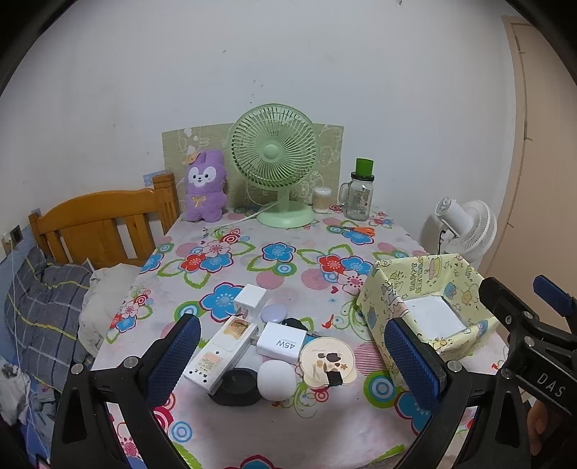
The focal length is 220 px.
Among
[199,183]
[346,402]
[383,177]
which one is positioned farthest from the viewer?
[383,177]

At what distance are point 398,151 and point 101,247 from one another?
123.5 cm

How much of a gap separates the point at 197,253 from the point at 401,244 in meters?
0.517

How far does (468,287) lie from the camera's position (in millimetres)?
286

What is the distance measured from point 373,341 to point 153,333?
339mm

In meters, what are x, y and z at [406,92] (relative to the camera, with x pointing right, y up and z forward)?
(0.411, 0.571, 0.559)

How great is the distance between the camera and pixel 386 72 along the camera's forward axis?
519mm

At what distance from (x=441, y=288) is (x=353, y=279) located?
178 mm

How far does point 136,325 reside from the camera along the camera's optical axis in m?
0.292

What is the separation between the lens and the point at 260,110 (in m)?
0.416

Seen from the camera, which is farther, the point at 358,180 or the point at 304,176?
the point at 358,180

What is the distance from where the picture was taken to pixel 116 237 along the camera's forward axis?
68.3 centimetres

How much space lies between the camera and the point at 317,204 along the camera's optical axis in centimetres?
69.0

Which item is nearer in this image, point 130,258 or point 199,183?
point 199,183

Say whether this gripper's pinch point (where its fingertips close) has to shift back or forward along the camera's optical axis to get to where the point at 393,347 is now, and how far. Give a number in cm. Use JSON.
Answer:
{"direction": "back", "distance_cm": 3.8}

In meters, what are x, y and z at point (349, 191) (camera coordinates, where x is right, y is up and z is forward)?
(0.175, 0.181, 0.629)

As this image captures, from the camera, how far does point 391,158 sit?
69.5 centimetres

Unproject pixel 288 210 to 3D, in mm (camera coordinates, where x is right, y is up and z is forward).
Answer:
(-7, 121, 644)

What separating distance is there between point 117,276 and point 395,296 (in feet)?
2.160

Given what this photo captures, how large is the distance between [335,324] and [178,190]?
64.9 cm

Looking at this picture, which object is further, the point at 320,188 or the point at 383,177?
the point at 383,177

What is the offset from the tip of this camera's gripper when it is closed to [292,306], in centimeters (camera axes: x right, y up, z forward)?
(0.2, -5.3, 22.5)

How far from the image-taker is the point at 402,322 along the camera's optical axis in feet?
0.316

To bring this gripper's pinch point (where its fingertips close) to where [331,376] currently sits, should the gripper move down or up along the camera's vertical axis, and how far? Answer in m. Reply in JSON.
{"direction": "down", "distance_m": 0.118}

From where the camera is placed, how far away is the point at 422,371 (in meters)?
0.065

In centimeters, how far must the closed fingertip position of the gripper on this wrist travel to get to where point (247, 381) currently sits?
15.8

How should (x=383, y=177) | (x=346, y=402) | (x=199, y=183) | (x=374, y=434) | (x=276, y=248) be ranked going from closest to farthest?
(x=374, y=434) < (x=346, y=402) < (x=276, y=248) < (x=199, y=183) < (x=383, y=177)
